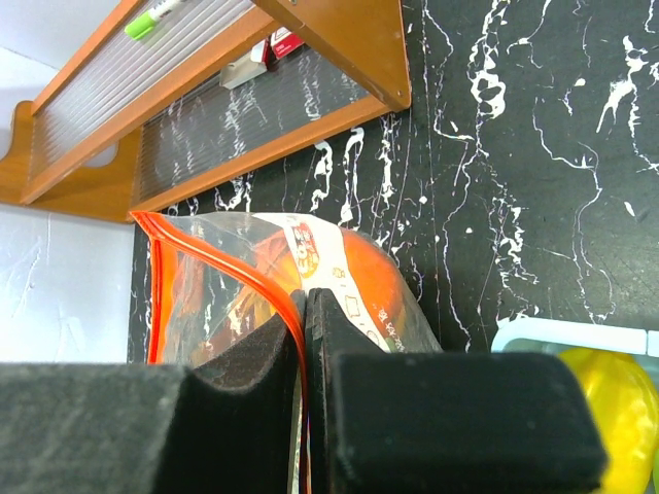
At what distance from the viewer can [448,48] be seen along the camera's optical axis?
1.133 feet

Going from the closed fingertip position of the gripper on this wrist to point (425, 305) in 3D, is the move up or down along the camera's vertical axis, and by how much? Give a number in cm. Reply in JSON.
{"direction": "down", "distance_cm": 2.7}

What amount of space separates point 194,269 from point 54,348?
53.8cm

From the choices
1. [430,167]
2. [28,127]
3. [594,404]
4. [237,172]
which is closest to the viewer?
[594,404]

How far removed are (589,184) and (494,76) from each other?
0.11 m

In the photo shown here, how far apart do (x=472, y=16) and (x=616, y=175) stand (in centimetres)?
17.8

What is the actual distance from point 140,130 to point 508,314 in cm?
63.6

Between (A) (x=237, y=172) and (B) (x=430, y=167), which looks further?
(A) (x=237, y=172)

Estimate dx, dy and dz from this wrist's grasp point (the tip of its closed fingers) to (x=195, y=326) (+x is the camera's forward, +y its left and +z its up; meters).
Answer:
(0.028, 0.051, -0.017)

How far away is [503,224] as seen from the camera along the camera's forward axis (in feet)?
0.98

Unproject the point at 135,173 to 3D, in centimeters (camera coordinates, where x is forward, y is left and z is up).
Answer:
(64.9, 31.4, 12.5)

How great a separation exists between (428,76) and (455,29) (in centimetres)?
4.3

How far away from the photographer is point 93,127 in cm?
41.4

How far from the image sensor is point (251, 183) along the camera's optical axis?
48.4 centimetres

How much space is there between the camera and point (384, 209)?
0.36 meters

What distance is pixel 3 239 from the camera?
538 millimetres

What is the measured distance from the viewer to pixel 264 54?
1.547ft

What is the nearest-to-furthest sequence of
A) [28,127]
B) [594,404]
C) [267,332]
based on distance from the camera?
[594,404] < [267,332] < [28,127]

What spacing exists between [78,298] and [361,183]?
1.583 ft

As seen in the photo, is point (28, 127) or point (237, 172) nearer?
point (237, 172)

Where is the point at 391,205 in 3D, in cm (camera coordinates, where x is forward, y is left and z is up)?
(36.1, -5.5, 4.0)

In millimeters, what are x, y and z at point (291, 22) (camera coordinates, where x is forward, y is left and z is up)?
(242, 23, 138)

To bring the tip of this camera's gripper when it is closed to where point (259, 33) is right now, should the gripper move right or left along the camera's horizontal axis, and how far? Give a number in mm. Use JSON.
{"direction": "left", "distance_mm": 36}

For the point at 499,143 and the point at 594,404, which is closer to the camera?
the point at 594,404

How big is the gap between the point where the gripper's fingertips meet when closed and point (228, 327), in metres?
0.05

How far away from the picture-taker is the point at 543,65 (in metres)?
0.29

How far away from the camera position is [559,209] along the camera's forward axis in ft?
0.91
